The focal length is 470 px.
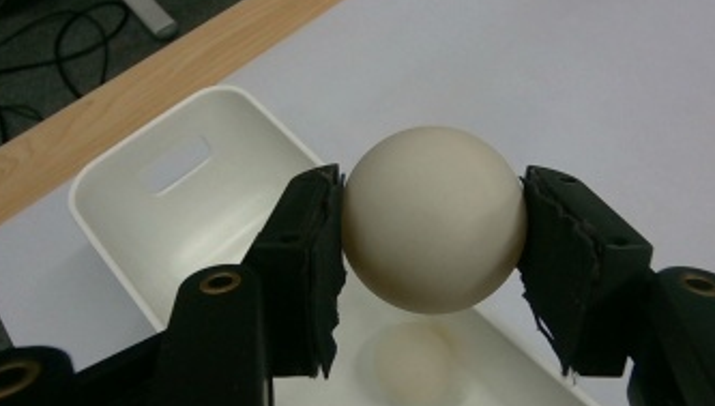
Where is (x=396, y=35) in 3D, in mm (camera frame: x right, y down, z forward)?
(33, -141, 386)

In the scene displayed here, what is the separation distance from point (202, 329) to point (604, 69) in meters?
0.368

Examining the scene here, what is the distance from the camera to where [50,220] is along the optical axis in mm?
337

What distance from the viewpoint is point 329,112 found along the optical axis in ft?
1.163

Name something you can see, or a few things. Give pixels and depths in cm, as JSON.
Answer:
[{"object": "cream ball", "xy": [432, 220], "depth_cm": 8.9}]

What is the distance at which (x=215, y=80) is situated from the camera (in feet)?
1.364

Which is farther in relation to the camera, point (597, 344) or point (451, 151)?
point (451, 151)

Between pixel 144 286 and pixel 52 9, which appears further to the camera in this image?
pixel 52 9

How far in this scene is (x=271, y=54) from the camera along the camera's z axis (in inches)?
15.43

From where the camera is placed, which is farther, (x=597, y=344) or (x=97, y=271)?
(x=97, y=271)

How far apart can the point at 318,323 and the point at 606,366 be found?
5.0 centimetres

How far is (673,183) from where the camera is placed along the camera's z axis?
0.290 meters

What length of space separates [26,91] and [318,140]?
1.402 meters

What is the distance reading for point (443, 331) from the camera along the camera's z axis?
0.809 feet

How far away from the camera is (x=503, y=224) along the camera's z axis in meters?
0.091

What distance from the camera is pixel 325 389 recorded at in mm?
258

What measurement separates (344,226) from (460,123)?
0.255 metres

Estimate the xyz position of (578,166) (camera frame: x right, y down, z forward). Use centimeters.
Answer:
(15.0, -2.5, 30.5)
